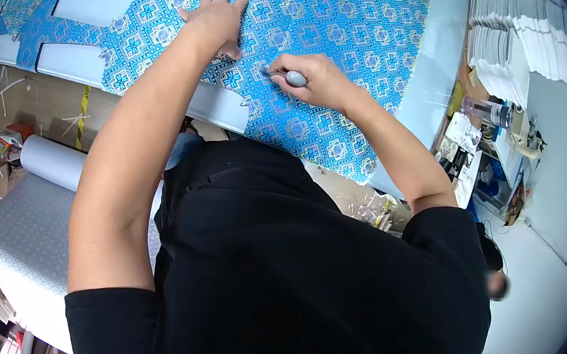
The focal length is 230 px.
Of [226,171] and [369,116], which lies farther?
[226,171]

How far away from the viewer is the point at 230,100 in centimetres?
40.8

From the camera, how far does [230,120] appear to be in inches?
16.61

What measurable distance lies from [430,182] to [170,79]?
0.400 meters

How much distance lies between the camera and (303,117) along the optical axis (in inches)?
17.66

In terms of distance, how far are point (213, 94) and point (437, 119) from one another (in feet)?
2.146

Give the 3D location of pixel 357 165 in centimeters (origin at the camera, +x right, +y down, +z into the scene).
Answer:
(17.4, -2.6, 52.2)

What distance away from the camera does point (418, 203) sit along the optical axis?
35.2 centimetres

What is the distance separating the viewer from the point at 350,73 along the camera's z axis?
440 millimetres

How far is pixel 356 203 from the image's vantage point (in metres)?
1.769

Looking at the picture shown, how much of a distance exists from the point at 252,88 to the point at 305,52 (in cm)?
12.7

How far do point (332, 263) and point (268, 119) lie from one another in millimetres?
308

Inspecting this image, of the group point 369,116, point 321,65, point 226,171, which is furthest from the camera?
point 226,171

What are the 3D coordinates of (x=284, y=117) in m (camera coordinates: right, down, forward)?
(0.004, -0.115, 0.437)

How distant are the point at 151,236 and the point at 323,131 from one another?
0.375 metres

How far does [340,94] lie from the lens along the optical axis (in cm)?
32.8

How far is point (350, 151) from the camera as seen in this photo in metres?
0.503

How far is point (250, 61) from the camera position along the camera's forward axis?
0.379 metres

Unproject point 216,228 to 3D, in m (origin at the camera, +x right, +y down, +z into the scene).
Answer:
(-0.074, 0.059, 0.246)

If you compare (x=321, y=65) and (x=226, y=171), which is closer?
(x=321, y=65)

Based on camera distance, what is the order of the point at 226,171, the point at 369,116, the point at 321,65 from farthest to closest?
the point at 226,171, the point at 369,116, the point at 321,65

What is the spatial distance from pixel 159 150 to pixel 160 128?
2.1cm

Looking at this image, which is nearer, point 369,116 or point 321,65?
point 321,65
